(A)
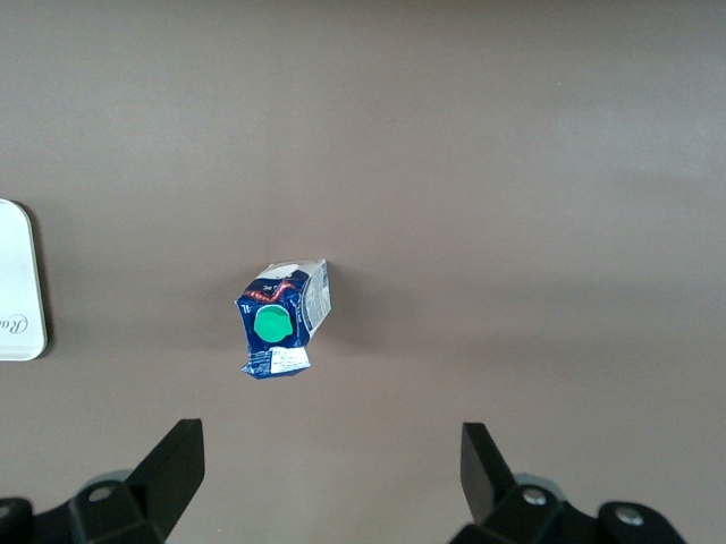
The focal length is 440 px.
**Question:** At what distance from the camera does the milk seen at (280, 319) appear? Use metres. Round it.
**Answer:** about 0.39 meters

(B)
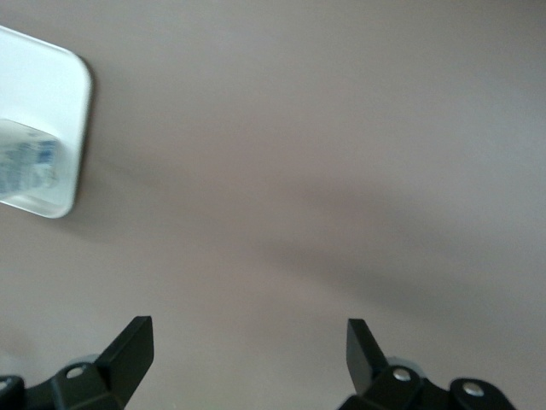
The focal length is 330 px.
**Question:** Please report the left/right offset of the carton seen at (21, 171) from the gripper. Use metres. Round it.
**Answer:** left: 0.29 meters

